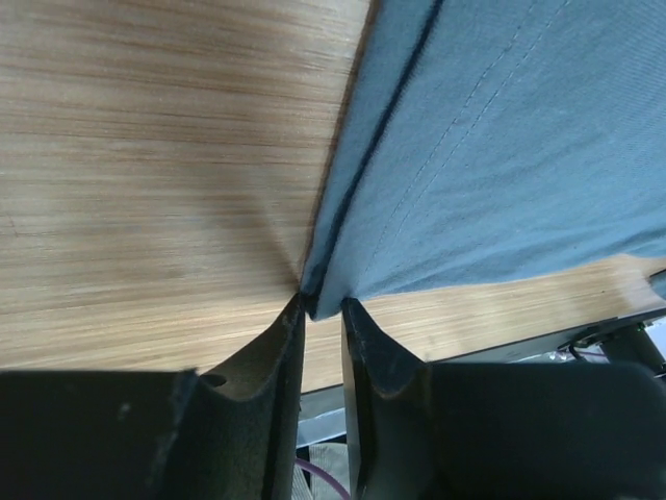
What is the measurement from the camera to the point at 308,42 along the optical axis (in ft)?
0.207

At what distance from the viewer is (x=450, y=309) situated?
0.236 m

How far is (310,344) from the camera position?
0.700 ft

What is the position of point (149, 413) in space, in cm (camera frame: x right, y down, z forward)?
(-1.4, 1.3, 3.2)

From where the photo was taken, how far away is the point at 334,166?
89 mm

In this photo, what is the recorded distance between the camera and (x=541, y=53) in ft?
0.251

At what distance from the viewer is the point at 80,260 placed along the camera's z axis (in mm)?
94

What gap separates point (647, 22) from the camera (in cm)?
7.8

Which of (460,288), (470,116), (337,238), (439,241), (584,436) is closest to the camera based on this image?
(584,436)

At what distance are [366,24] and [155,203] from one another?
0.054 meters

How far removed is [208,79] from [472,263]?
0.423 feet

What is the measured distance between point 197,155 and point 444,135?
5.2 cm

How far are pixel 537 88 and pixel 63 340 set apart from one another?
147mm

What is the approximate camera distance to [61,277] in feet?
0.321

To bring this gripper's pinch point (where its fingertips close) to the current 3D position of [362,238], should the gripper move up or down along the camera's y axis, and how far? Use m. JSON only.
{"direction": "up", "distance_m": 0.022}

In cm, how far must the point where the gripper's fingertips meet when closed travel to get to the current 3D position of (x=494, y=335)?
27.3

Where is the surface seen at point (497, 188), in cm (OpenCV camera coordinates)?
(4.6, -1.8, 11.5)

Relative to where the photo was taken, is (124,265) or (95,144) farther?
(124,265)

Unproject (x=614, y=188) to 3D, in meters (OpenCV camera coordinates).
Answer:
(0.096, -0.022, 0.138)

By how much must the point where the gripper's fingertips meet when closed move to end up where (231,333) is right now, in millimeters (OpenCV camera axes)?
(-38, 15, 15)

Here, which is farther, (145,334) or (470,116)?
(145,334)

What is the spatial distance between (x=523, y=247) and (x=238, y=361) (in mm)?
128

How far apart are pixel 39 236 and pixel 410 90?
0.263 ft

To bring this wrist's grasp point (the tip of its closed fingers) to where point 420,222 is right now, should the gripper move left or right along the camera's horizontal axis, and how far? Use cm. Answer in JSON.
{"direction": "right", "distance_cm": 2.9}

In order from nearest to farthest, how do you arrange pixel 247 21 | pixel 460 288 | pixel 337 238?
1. pixel 247 21
2. pixel 337 238
3. pixel 460 288

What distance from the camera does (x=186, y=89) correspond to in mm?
64
